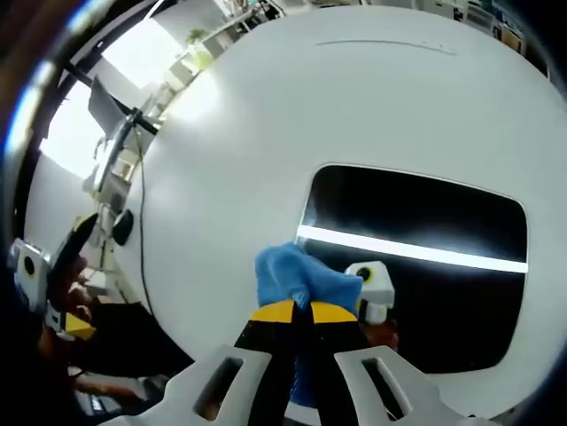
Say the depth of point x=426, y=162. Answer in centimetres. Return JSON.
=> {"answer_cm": 13.3}
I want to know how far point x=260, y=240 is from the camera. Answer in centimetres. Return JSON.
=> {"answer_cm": 17.0}
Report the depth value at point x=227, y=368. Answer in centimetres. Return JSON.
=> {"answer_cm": 4.9}
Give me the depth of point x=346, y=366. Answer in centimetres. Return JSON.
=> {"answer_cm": 5.0}
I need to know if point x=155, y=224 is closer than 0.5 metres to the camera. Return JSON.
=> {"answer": true}
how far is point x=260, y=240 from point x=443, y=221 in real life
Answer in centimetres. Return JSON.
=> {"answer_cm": 15.9}
